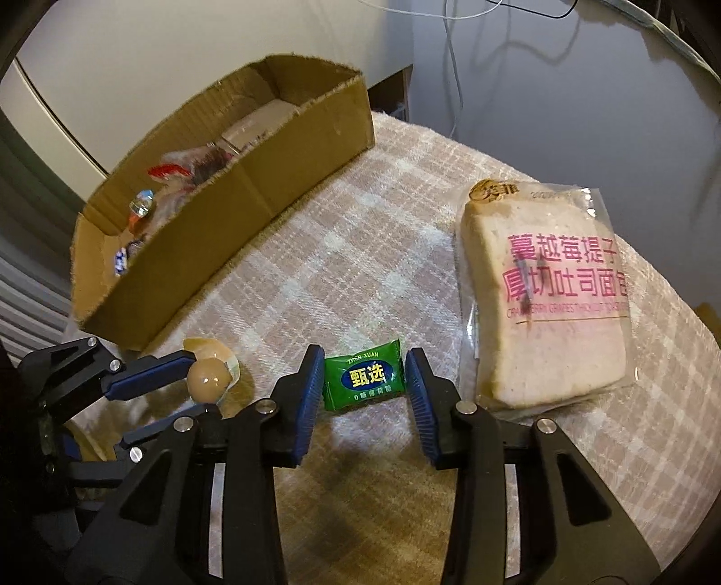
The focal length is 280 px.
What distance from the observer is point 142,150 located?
187 mm

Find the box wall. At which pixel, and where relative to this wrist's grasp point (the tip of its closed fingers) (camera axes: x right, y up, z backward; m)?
(271, 180), offset (-0.056, 0.099, -0.023)

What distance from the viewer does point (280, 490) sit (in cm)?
11.3

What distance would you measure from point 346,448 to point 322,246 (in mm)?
116

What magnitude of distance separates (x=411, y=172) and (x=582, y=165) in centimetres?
51.4

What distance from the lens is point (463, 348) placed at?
13.2cm

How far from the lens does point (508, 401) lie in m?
0.091

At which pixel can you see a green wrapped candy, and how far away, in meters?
[364, 383], 0.124 meters

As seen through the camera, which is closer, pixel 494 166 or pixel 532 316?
pixel 532 316

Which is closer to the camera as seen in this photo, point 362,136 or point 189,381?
point 189,381

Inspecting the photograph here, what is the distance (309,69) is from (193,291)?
0.666ft

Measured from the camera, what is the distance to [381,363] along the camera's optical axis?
126mm

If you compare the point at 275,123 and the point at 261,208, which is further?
the point at 275,123

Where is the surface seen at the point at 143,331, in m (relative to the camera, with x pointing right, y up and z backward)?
(-0.152, -0.033, -0.147)

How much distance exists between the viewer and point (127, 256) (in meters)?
0.160

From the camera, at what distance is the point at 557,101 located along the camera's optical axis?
13.48 inches

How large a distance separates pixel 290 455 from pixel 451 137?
0.752 meters

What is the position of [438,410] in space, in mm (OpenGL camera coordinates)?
(24, -39, -78)

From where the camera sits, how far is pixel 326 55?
33.8 centimetres
